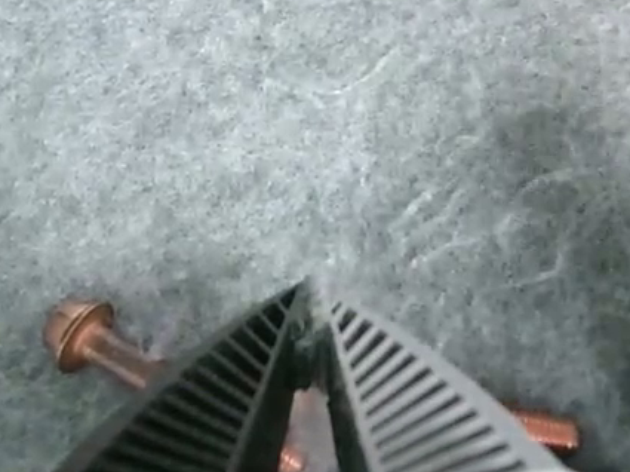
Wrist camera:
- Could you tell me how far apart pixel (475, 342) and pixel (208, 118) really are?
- about 100mm
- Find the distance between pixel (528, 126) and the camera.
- about 183mm
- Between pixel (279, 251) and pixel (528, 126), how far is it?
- about 77mm
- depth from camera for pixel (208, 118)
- about 200mm
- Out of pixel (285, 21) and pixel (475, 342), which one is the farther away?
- pixel (285, 21)
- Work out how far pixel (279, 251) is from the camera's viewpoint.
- about 184mm
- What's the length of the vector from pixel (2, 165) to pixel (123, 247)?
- about 50mm
